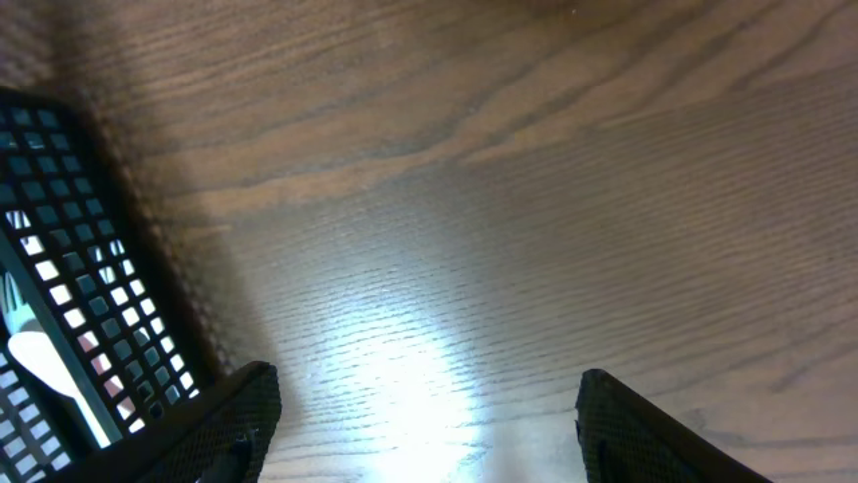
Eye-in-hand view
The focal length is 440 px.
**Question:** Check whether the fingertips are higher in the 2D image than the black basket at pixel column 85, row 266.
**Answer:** no

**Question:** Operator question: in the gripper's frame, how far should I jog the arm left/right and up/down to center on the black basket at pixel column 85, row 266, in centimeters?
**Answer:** 17.0 cm left, 3.0 cm down

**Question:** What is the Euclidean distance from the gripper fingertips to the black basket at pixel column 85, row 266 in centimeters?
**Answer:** 20.9 cm

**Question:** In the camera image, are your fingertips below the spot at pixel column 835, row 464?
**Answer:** no

